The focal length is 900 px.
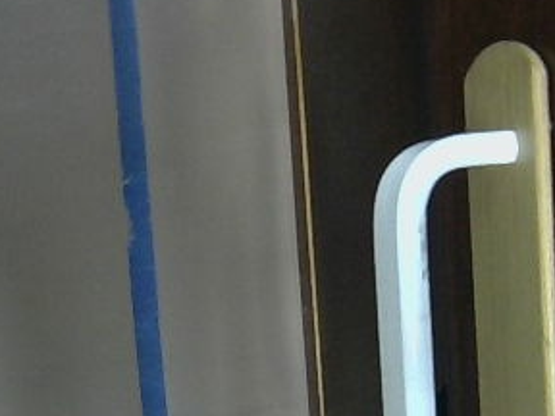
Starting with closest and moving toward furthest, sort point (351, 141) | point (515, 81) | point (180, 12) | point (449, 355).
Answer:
point (515, 81) → point (449, 355) → point (351, 141) → point (180, 12)

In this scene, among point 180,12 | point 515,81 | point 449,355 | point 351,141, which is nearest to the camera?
point 515,81

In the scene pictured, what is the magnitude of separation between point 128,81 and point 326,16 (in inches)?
3.13

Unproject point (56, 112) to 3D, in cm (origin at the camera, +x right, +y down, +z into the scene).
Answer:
(-8.4, -3.6, 34.1)

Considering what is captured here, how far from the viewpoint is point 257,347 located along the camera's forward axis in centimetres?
37.2

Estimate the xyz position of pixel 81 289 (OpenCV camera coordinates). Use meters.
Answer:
(-0.076, 0.032, 0.346)

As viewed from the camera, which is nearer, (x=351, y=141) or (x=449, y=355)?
(x=449, y=355)

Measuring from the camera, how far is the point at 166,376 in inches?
14.14

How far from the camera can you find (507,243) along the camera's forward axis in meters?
0.223

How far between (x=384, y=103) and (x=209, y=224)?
98 mm

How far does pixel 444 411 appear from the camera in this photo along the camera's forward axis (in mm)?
254

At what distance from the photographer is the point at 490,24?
237mm

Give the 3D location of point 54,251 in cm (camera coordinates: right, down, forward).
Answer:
(-8.6, 1.7, 34.2)

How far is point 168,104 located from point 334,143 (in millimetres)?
68

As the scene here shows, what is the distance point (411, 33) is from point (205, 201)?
0.120 metres

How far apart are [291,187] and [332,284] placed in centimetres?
4.8

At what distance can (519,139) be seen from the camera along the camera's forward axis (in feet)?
0.722

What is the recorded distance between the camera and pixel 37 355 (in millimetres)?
341

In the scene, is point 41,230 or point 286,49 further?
point 286,49

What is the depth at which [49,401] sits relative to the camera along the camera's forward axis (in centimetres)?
34.3

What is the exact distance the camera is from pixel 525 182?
218 millimetres

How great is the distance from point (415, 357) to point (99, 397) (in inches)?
6.75
